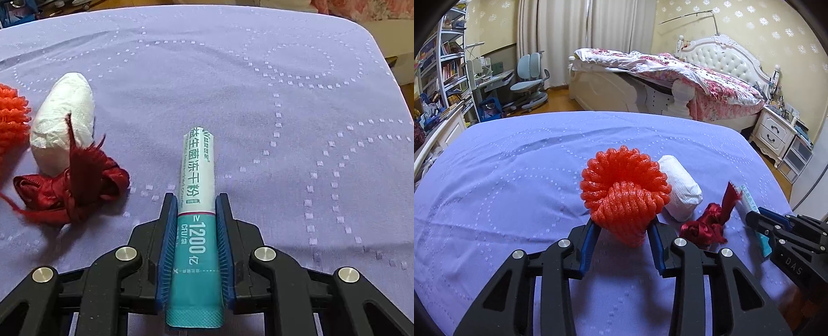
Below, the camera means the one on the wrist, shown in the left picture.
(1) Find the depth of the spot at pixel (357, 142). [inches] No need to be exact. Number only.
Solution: 6
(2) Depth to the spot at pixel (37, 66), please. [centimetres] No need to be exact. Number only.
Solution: 23
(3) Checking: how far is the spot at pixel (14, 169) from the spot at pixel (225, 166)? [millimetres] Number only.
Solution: 147
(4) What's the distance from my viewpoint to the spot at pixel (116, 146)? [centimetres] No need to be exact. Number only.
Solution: 17
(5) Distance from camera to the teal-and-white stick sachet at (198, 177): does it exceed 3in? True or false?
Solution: true
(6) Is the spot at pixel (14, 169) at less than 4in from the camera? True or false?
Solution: false
